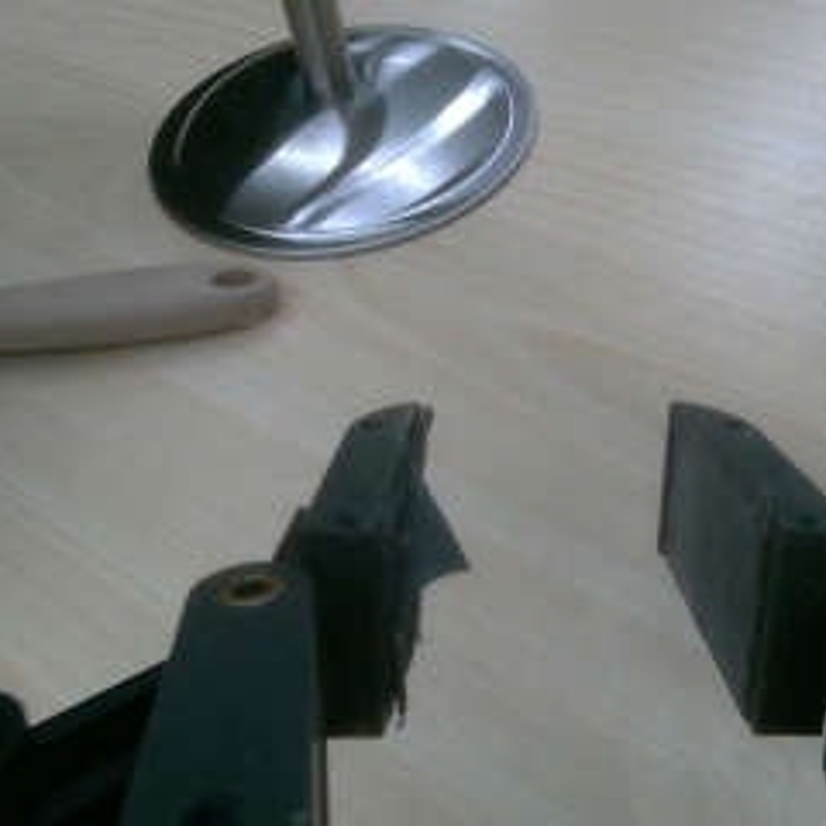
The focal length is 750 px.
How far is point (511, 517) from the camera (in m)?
0.189
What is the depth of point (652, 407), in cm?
20.5
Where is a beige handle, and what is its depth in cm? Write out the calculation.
Pixel: (160, 301)
Edge pixels: (60, 281), (67, 349)
Span in the image = √((67 − 60)² + (349 − 281)²) = 68 px
Actual span ≈ 2.2 cm
Depth = focal length × actual span ÷ span in the image = 750 × 2.2 ÷ 68 = 24.3 cm
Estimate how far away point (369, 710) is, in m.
0.076
